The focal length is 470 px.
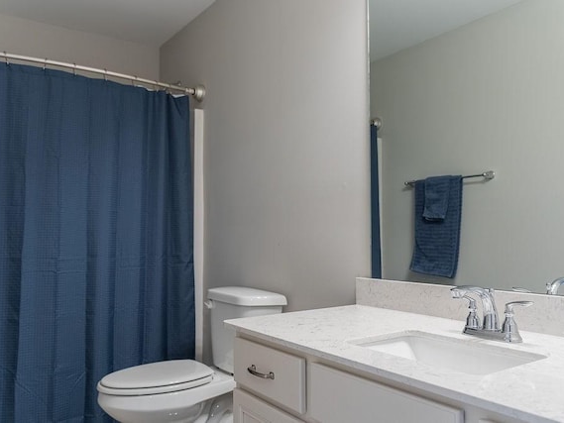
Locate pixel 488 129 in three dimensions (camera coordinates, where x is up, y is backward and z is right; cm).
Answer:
(23, -132, 57)

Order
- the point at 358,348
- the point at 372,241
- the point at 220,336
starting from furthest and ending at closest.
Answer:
the point at 220,336 → the point at 372,241 → the point at 358,348

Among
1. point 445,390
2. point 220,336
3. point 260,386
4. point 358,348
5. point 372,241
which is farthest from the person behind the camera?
point 220,336

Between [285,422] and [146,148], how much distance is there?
174 cm

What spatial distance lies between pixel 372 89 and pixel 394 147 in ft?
0.71

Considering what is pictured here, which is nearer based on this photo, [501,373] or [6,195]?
[501,373]

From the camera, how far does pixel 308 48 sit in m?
1.88

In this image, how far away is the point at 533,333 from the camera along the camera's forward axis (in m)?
1.16

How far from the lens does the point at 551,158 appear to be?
117cm

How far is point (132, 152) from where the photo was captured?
2.41 metres

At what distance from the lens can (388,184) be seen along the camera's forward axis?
1610 millimetres

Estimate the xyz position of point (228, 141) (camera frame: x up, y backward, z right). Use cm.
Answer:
(36, -239, -27)

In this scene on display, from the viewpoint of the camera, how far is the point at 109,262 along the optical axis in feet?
7.60

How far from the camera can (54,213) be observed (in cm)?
216

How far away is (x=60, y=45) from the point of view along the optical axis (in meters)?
2.88

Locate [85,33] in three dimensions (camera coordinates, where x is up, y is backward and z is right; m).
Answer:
(1.11, -2.96, -1.23)

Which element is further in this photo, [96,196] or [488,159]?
[96,196]

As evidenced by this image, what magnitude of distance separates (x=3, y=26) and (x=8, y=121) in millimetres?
967

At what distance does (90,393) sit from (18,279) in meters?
0.64

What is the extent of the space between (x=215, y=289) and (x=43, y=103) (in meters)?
1.17

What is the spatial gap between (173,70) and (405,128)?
1.93 m

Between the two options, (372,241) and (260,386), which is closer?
(260,386)

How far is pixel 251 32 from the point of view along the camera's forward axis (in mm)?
2235
